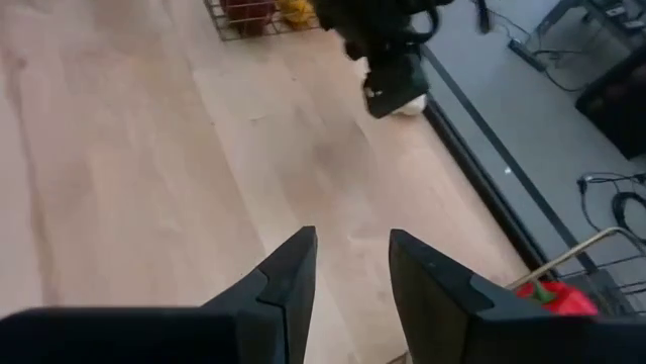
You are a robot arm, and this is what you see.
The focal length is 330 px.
Query: Of the spot at (470, 266) and the spot at (171, 291), is the latter farther from the camera? Reply YES or NO.
Result: NO
Query: Of the spot at (310, 143) and the spot at (325, 297), is the latter farther from the camera? Reply YES or NO.
Result: NO
Query: What distance is the spot at (277, 91) from the camera at (mm)?
Result: 460 mm
Query: Please report the distance between the lens and the spot at (197, 89). Give it in mm.
Result: 431 mm
Query: At what distance from the camera does the spot at (211, 135) appear (mm)?
Result: 404 mm
